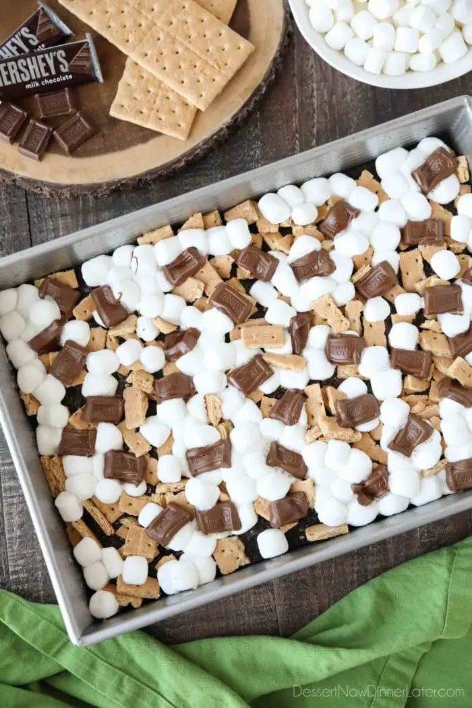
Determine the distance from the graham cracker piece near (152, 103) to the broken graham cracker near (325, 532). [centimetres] Roughly 30.6 cm.
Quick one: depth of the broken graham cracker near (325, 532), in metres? Roughly 0.665 m.
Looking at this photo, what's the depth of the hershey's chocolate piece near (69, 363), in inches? Roughly 26.5 in.
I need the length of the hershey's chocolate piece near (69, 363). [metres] Roughly 0.027 m.
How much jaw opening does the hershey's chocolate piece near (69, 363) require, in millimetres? Roughly 19 mm.
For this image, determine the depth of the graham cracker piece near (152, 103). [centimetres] Roughly 67.0 cm.
